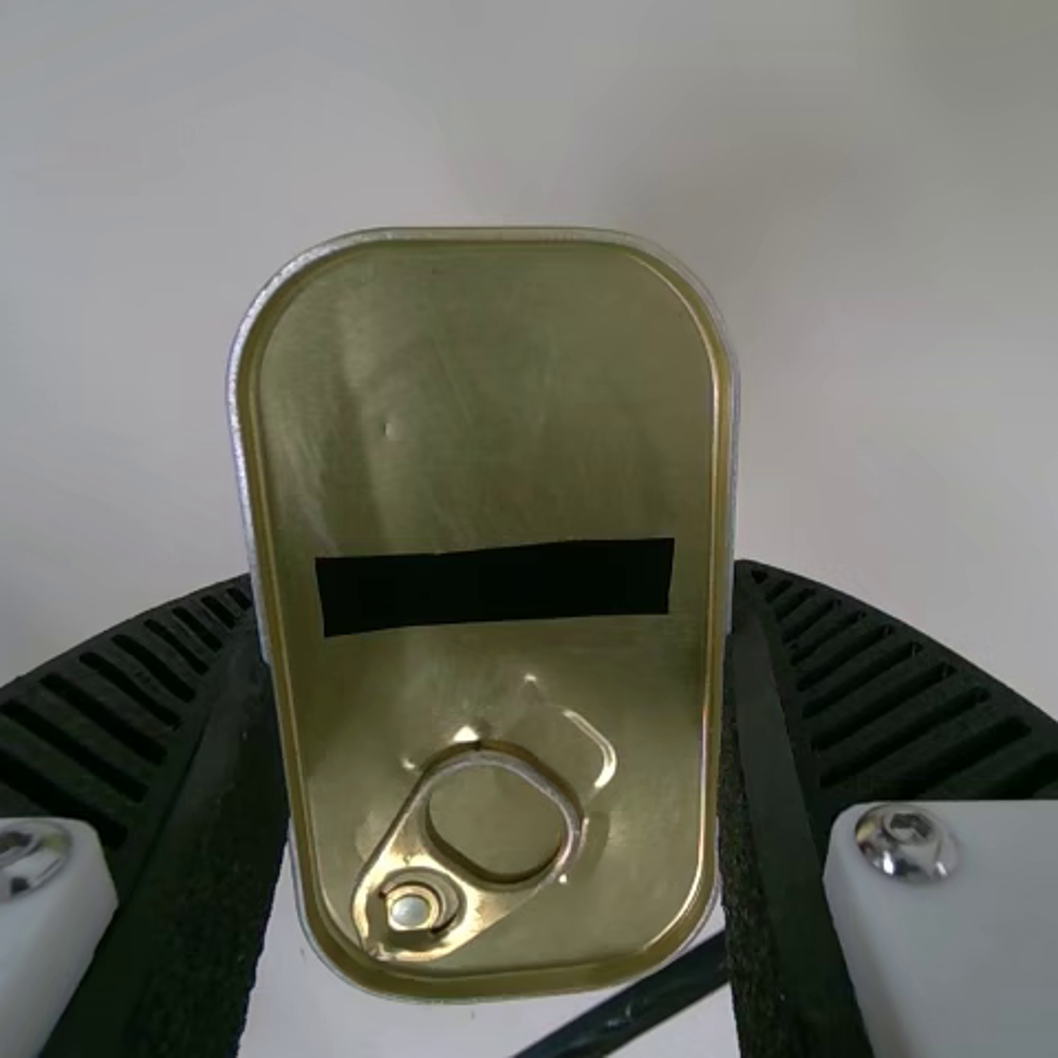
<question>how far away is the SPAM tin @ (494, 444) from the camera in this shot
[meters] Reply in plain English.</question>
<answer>Along the camera's viewing axis, the SPAM tin @ (494, 444) is 0.098 meters out.</answer>
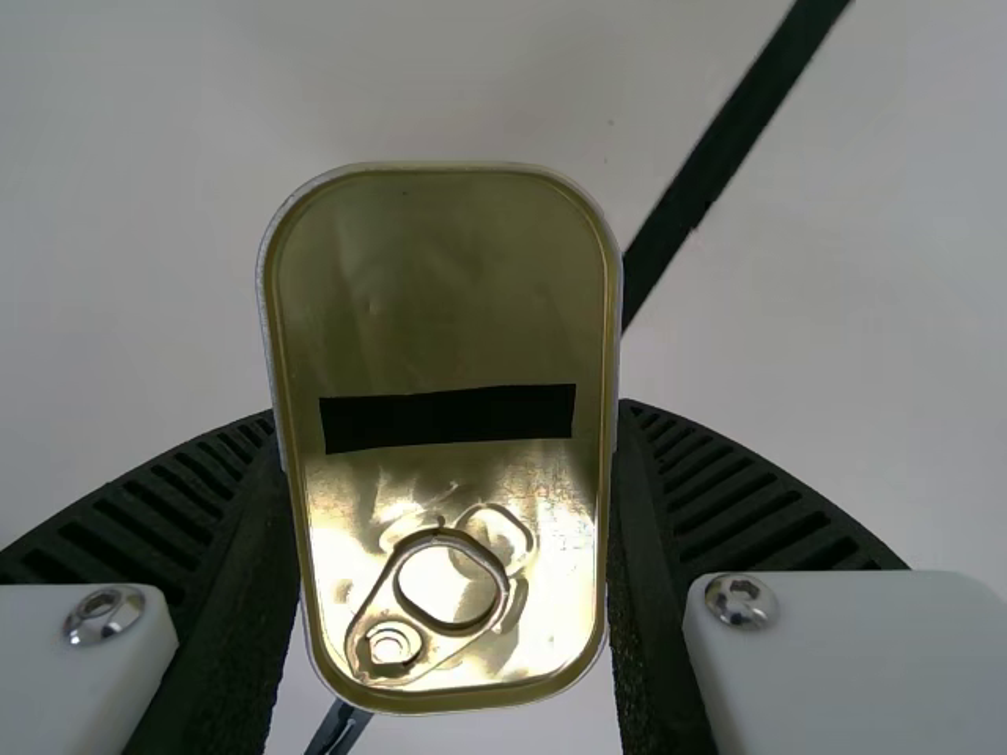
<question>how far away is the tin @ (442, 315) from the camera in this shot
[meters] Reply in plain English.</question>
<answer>Along the camera's viewing axis, the tin @ (442, 315) is 0.098 meters out.</answer>
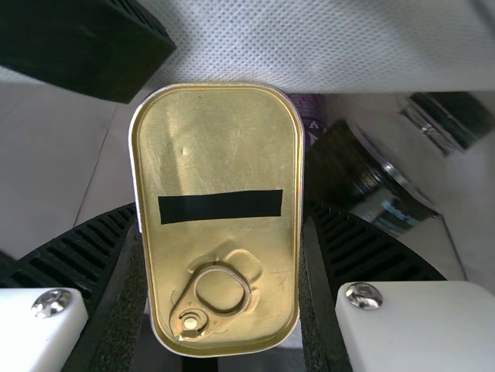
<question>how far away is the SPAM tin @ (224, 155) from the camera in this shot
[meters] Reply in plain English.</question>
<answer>Along the camera's viewing axis, the SPAM tin @ (224, 155) is 0.099 meters out.</answer>
